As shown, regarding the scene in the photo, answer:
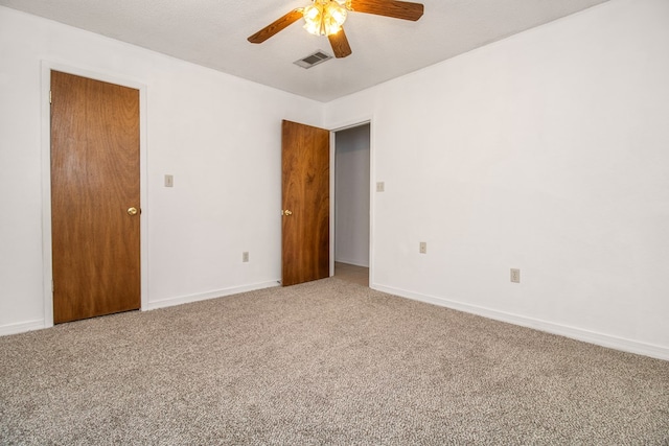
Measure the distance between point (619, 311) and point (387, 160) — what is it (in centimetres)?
238

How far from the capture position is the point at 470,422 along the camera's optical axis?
1395mm

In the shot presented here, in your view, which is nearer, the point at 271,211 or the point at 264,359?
the point at 264,359

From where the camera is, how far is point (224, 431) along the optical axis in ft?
4.35

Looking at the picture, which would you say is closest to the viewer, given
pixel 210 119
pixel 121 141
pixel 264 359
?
pixel 264 359

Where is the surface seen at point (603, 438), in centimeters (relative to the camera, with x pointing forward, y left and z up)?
(131, -111, -89)

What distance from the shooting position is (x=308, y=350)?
82.7 inches

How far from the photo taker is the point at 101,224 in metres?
2.71

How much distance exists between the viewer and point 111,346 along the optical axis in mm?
2150

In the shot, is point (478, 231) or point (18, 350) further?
point (478, 231)

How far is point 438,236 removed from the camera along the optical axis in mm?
3166

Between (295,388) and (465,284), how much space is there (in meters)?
1.96

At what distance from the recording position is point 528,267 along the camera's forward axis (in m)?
2.58

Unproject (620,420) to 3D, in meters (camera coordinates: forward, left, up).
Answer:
(1.42, -1.28, -0.88)

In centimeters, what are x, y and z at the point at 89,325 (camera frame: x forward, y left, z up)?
(253, 195, -81)

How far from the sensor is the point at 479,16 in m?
2.36

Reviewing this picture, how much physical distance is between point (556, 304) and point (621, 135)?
1.27m

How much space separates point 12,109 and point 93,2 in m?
0.98

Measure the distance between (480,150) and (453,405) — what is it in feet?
7.10

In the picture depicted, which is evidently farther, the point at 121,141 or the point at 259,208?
the point at 259,208

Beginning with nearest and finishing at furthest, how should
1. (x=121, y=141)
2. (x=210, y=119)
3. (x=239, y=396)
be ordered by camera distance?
(x=239, y=396) → (x=121, y=141) → (x=210, y=119)

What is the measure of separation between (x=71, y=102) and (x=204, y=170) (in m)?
1.15

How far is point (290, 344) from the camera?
220cm
